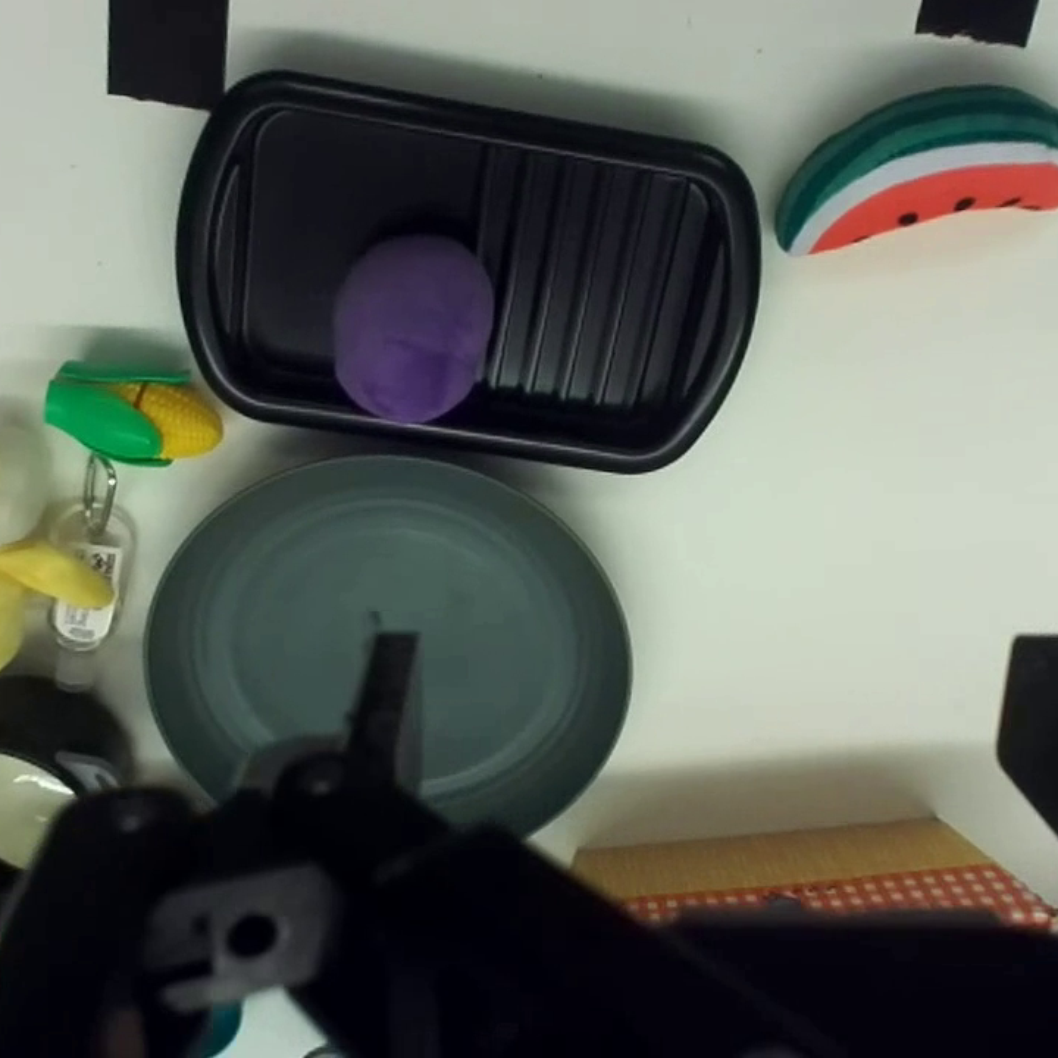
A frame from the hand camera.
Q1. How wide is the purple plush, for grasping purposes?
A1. Approx. 6.8 cm.

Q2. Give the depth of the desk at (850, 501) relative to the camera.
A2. Approx. 55.4 cm.

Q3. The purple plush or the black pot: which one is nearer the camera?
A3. The purple plush.

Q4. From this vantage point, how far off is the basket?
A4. Approx. 60.4 cm.

